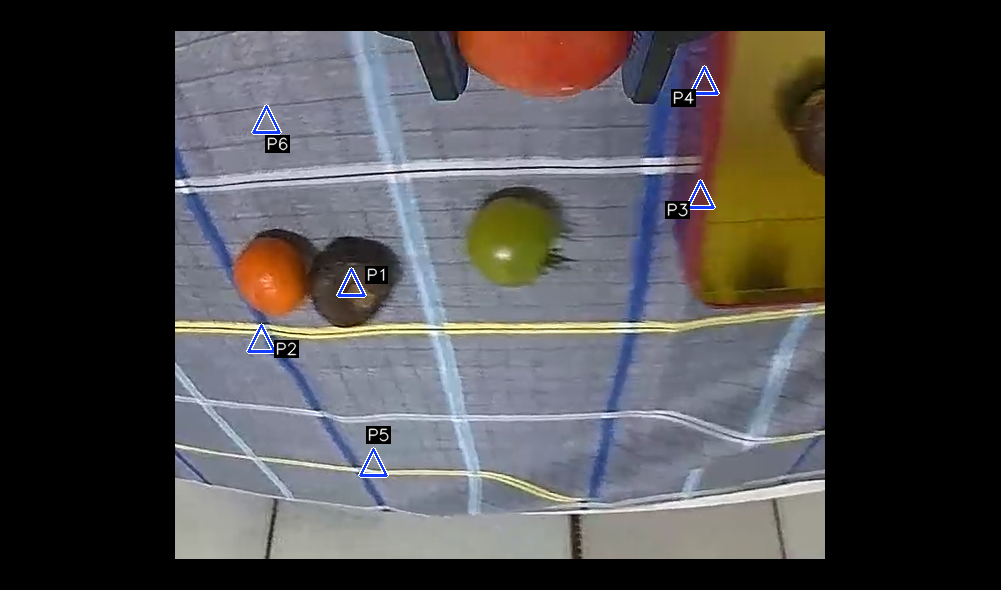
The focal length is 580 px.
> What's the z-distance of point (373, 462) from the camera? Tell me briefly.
Close to 472 mm.
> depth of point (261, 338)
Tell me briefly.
Its depth is about 329 mm.
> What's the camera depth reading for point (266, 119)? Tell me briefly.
I'd say 208 mm.
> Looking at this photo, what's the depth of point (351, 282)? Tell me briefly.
About 254 mm.
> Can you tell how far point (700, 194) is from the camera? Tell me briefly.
Roughly 171 mm from the viewpoint.
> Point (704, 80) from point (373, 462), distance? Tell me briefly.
They're about 415 mm apart.
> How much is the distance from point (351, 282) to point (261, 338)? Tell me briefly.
~113 mm
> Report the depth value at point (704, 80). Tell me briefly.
It's roughly 149 mm from the lens.
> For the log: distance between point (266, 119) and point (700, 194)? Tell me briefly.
roughly 164 mm
